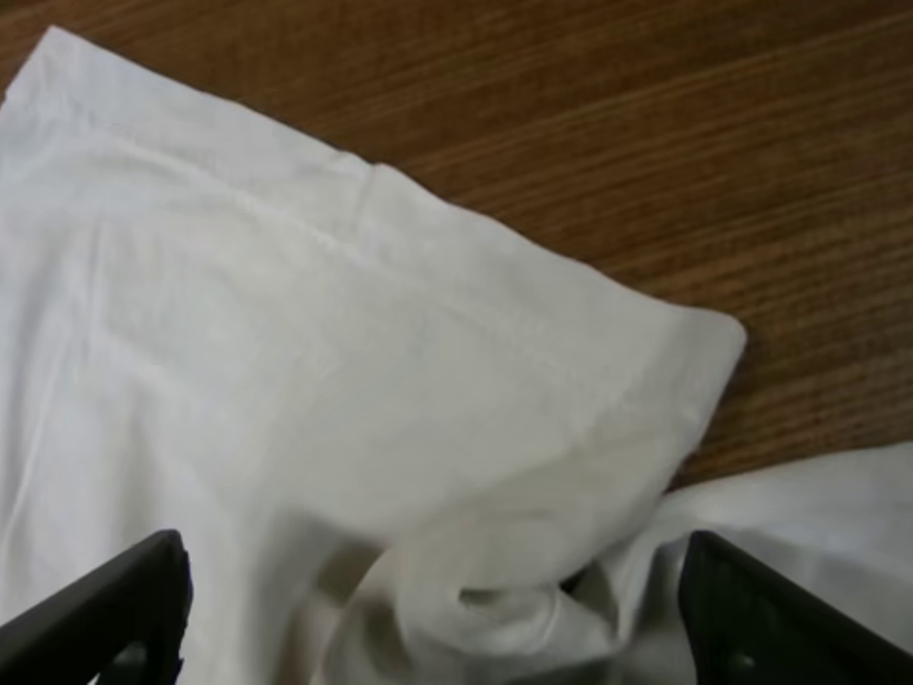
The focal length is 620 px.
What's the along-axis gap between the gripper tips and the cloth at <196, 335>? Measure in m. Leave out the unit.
0.050
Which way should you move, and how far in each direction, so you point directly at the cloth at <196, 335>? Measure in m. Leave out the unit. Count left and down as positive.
0.052, -0.015
